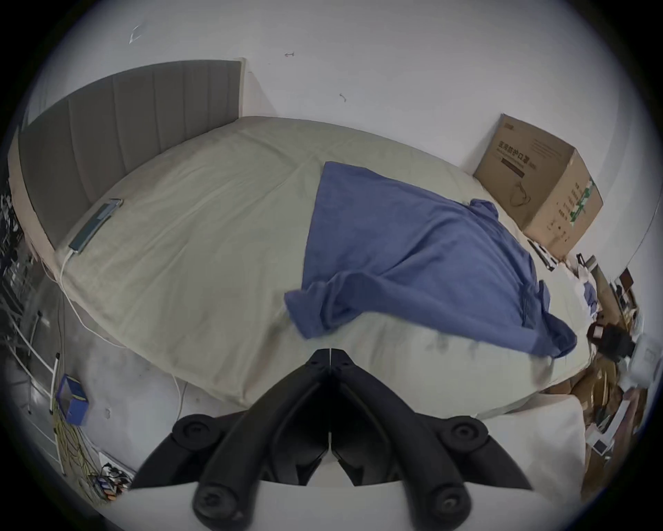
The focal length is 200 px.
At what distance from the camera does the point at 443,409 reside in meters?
0.150

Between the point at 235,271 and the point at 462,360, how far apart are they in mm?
299

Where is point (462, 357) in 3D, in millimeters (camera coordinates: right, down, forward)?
(163, 114, 194)

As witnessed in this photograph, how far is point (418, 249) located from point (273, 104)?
1.151 metres

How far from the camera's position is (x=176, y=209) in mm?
264

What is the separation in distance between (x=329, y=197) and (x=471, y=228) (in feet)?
1.200

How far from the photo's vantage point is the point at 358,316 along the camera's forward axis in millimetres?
208

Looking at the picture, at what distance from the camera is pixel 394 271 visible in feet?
0.834

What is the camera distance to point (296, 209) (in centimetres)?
31.1

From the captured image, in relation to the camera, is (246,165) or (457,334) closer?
(457,334)

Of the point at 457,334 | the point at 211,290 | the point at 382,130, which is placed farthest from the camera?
the point at 382,130

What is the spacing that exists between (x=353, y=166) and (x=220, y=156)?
35.9 centimetres

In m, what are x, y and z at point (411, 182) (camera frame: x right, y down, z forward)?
(0.227, -0.241, 0.501)

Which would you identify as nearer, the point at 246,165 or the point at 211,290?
the point at 211,290

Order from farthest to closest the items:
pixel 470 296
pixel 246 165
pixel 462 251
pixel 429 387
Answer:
pixel 246 165 → pixel 462 251 → pixel 470 296 → pixel 429 387

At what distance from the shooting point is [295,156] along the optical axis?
18.43 inches

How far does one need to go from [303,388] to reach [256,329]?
12.3 cm

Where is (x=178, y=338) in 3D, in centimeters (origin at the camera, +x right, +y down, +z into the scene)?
(-15.3, 7.2, 14.9)

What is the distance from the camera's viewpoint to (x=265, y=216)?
286 mm

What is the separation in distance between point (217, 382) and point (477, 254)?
0.478m

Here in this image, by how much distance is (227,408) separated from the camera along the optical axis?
124 mm

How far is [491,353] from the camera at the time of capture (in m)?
0.203
